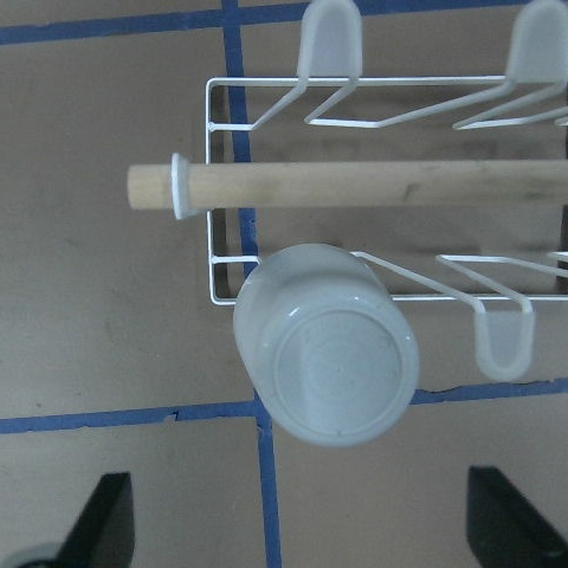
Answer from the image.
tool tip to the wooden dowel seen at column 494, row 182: 10.5 cm.
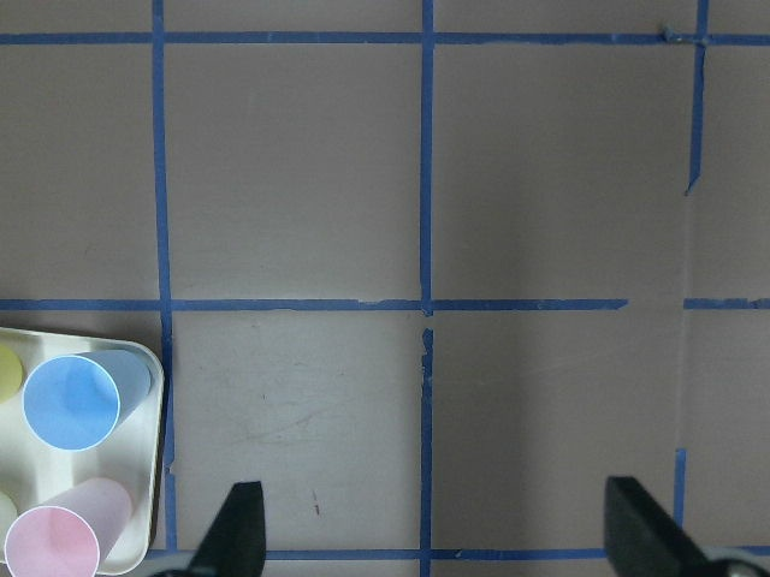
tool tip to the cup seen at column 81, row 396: 43.1 cm.
